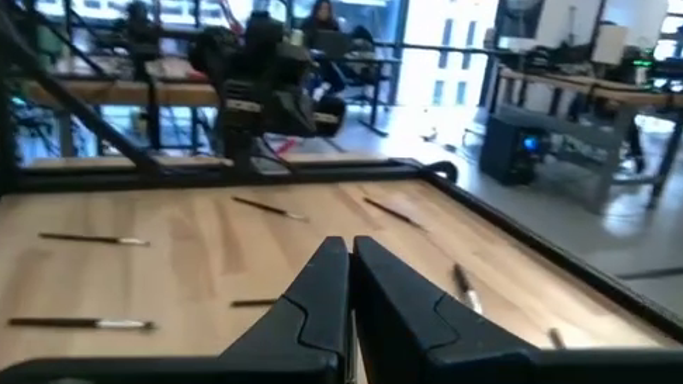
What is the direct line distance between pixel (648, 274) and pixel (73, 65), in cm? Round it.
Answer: 292
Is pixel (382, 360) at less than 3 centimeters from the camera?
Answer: nope
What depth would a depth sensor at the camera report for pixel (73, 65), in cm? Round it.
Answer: 172
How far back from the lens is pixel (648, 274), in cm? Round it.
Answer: 250
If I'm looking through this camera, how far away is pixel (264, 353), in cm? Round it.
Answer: 6
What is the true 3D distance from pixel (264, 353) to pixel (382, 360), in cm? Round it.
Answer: 3
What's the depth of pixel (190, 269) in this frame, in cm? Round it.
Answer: 52
